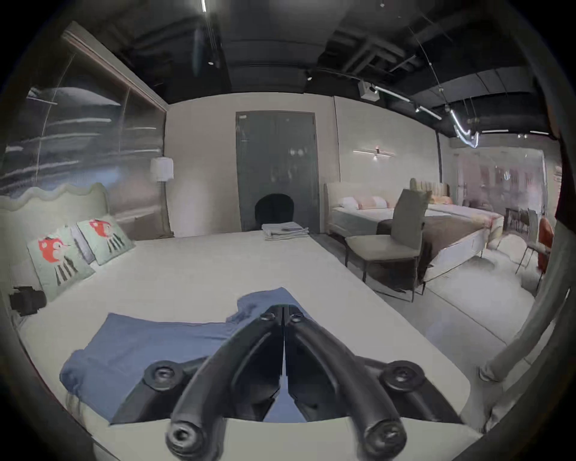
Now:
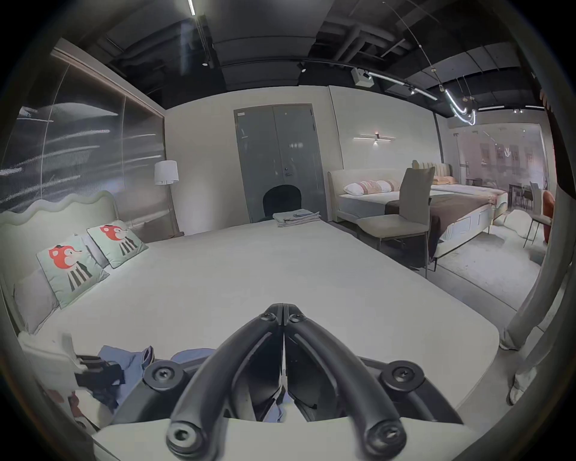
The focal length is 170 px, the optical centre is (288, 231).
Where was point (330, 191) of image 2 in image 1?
[325, 202]
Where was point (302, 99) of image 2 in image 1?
[305, 107]
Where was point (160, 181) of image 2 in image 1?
[155, 177]
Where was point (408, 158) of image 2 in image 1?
[407, 175]
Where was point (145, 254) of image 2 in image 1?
[132, 253]
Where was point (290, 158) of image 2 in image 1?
[287, 165]
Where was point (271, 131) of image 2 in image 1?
[271, 137]
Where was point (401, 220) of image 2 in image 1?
[392, 242]
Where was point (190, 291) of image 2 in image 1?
[167, 305]
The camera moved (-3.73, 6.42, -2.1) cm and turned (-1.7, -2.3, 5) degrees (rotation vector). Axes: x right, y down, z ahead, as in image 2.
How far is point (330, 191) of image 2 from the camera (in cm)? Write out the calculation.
Match in image 1: (325, 202)
Lens distortion: small
Without the rotation = (325, 202) rotated by (1.7, 2.3, -5) degrees = (330, 193)
Shift in y = 193 - 191 = 2 px, too small to triangulate
Depth by eye ≈ 304.1 cm
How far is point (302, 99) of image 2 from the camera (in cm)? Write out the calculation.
Match in image 1: (305, 107)
Lens distortion: too large to triangulate
Depth by eye ≈ 260.9 cm
